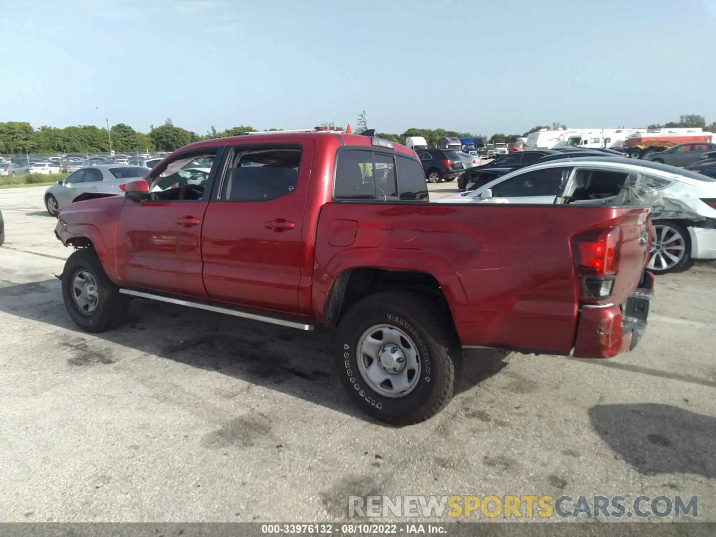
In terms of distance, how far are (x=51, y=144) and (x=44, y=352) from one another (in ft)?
255

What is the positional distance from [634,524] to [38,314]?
244 inches

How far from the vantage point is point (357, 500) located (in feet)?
8.77

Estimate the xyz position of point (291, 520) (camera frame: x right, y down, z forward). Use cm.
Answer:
(-33, 126, 254)

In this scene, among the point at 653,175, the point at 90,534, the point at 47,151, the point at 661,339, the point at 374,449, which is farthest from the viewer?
the point at 47,151

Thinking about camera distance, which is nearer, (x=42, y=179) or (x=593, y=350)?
(x=593, y=350)

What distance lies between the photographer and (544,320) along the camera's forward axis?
2812 millimetres

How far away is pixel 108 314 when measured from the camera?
16.8 feet

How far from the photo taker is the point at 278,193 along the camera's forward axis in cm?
383

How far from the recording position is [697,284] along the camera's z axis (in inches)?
266

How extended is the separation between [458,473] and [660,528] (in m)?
0.99

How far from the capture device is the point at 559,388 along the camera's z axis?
152 inches

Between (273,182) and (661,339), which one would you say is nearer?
(273,182)

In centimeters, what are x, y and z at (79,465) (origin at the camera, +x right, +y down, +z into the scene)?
(-163, 115, 297)

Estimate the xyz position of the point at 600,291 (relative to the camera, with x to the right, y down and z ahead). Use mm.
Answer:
(1291, 122, 2701)

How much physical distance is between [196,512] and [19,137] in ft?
260

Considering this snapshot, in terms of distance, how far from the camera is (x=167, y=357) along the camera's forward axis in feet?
15.0

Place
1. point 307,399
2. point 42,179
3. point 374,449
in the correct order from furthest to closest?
point 42,179
point 307,399
point 374,449

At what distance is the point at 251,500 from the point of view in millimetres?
2674

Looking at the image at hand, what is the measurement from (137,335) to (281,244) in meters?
2.40

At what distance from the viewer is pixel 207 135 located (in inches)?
1335

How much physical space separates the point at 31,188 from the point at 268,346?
32.4 meters

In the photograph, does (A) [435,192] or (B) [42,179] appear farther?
(B) [42,179]
